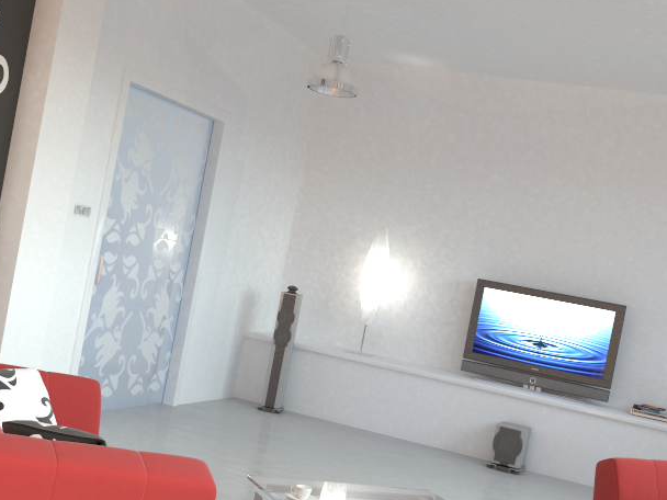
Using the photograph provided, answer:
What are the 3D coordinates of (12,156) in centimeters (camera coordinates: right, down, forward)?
(-196, -57, 601)

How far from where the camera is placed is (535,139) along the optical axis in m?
9.17

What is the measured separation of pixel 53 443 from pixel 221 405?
567cm

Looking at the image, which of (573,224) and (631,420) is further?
(573,224)

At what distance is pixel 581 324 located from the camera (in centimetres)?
864

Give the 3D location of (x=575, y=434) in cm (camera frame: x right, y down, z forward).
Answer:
(207, 158, 823)

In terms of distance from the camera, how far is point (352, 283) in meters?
9.72

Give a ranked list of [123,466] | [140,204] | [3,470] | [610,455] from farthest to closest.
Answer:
[610,455] → [140,204] → [123,466] → [3,470]

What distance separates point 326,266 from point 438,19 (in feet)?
9.96

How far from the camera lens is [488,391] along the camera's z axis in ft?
28.0

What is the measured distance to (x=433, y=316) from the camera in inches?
370

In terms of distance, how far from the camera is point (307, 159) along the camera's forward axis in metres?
10.0

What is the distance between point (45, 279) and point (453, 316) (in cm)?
433

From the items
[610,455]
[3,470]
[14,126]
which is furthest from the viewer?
[610,455]

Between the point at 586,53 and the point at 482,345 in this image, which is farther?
the point at 482,345

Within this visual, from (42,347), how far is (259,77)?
3560mm

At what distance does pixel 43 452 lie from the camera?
10.3 feet

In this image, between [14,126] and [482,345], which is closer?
[14,126]

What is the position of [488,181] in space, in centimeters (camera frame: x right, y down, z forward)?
(148, -65, 930)

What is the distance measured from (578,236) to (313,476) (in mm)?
3751

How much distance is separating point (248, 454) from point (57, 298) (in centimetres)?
172

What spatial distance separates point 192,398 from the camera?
8661 millimetres

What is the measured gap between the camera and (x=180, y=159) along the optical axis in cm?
800
